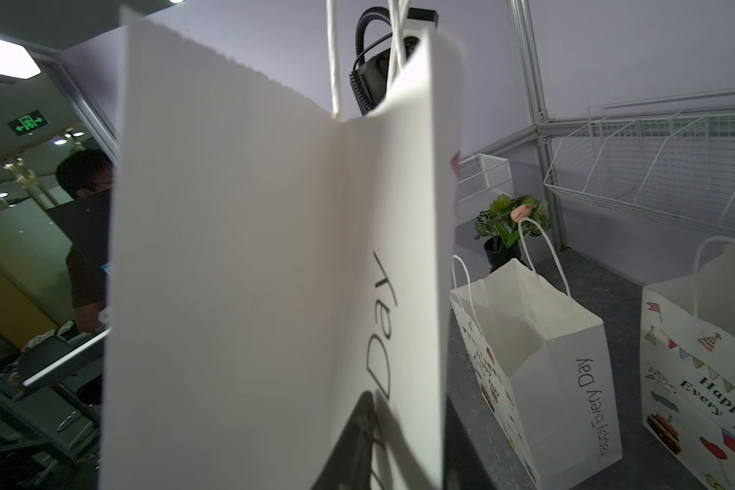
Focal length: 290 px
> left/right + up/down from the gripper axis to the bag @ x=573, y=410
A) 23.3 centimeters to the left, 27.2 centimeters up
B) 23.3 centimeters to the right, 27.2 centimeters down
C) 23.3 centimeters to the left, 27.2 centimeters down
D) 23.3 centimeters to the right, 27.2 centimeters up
B) 23.3 centimeters to the right, 27.2 centimeters down
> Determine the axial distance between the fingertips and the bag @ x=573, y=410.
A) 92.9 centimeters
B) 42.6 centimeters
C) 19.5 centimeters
C) 19.5 centimeters
